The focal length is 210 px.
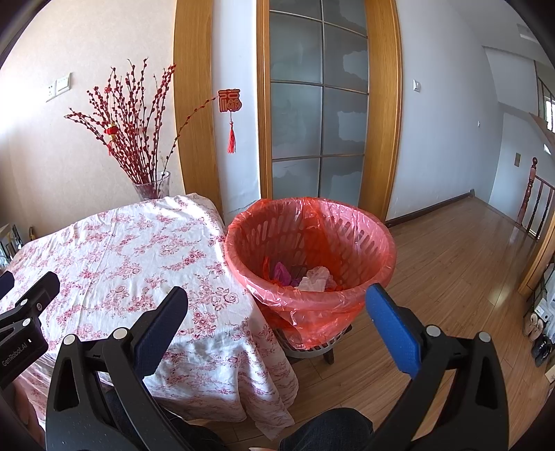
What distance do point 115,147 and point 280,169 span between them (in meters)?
1.04

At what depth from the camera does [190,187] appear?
88.2cm

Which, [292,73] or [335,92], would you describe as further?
[335,92]

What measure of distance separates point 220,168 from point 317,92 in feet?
2.79

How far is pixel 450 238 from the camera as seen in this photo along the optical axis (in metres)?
1.52

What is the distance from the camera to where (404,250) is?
4.618 feet

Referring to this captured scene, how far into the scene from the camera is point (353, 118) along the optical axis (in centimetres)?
137.0

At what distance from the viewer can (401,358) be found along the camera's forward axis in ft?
0.21

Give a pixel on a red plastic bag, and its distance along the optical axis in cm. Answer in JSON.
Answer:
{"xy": [347, 228], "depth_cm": 43.8}

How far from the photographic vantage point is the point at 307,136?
132.0 centimetres

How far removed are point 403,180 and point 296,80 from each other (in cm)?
110.5

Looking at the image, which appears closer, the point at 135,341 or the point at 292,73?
the point at 135,341

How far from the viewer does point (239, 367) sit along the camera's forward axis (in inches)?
10.57

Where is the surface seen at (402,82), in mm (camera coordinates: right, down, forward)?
(859, -975, 1030)

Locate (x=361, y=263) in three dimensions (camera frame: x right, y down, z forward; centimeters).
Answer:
(17.3, 7.8, 40.8)

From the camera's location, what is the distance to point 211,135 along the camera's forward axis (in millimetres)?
811

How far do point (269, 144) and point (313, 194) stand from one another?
713mm

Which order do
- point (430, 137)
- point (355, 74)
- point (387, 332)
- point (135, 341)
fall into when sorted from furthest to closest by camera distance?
point (430, 137) → point (355, 74) → point (387, 332) → point (135, 341)
